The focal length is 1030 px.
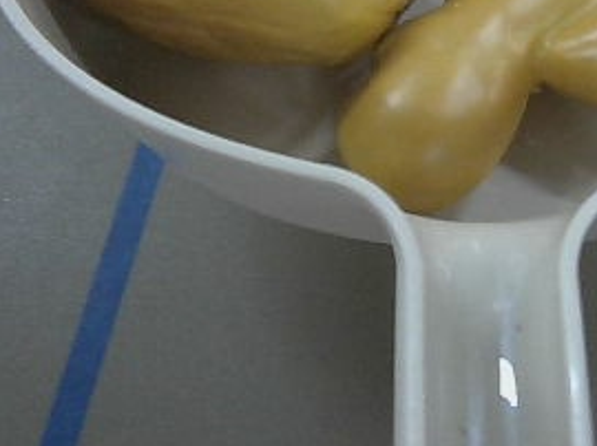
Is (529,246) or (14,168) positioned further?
(14,168)

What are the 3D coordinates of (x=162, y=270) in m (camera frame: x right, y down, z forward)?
(-0.039, 0.014, 0.311)

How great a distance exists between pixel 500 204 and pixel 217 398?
11.4 centimetres

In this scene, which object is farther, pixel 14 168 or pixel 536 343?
pixel 14 168

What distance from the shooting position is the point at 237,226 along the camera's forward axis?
1.028ft

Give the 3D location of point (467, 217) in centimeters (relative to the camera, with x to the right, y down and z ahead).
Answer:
(3.5, -0.1, 21.3)

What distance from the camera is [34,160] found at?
0.331m

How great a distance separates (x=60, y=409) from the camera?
29.7 centimetres

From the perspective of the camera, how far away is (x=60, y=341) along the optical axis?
1.002 ft

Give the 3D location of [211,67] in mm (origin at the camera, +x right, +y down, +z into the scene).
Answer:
(-19, -33, 222)

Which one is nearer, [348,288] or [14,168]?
[348,288]

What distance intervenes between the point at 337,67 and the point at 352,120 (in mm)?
16

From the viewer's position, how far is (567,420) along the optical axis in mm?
141

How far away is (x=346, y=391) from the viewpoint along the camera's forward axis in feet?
0.946

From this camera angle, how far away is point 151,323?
30.4 cm

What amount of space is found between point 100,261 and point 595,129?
0.160 m

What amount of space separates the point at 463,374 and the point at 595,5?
0.090 meters

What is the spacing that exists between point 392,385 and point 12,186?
13.3cm

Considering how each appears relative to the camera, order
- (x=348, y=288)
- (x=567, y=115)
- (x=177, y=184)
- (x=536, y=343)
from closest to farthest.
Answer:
(x=536, y=343) < (x=567, y=115) < (x=348, y=288) < (x=177, y=184)

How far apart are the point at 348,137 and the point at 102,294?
0.129 meters

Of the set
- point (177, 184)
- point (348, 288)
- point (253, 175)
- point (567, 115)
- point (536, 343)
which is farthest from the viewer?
point (177, 184)

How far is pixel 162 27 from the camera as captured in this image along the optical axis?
0.206 m

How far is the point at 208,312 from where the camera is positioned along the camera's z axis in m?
0.303
